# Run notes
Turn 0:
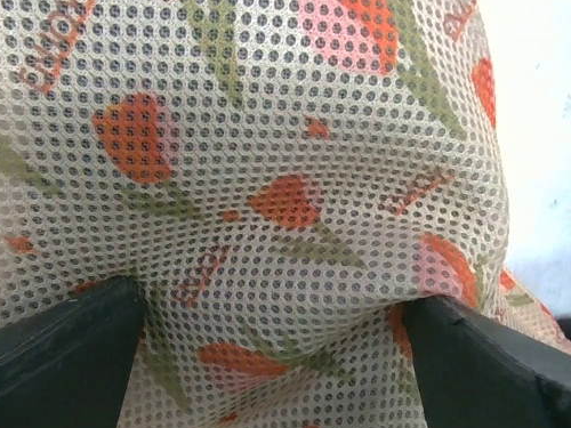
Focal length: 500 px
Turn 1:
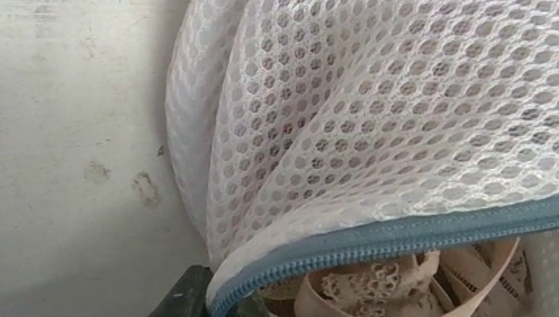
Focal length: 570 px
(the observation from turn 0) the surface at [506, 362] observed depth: 81mm
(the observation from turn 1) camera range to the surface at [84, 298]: 150mm
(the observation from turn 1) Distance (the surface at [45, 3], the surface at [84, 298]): 77mm
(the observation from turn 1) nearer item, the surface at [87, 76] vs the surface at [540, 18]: the surface at [540, 18]
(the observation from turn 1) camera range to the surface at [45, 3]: 135mm
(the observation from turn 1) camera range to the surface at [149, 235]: 163mm
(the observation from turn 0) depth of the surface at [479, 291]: 132mm
